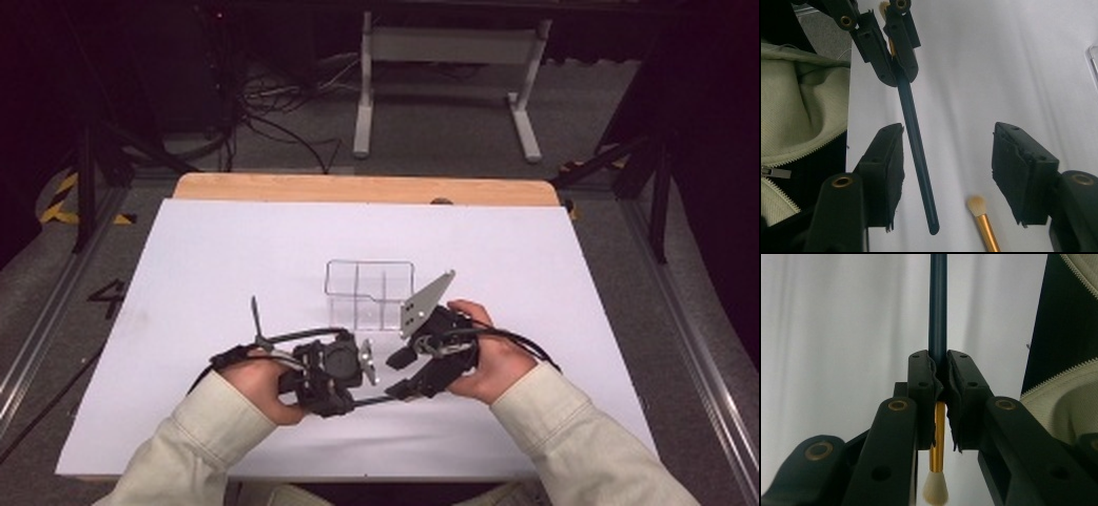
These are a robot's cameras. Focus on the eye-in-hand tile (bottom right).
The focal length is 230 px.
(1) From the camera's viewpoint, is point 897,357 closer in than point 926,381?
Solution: Nope.
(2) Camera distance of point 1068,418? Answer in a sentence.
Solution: The depth is 22.4 centimeters.
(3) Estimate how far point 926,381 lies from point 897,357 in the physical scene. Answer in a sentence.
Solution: It comes to 9.5 centimeters.
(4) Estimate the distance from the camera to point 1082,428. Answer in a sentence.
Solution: The depth is 20.8 centimeters.
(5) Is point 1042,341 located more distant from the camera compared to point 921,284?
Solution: Yep.
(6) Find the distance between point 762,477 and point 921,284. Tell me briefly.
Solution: roughly 18.3 centimeters
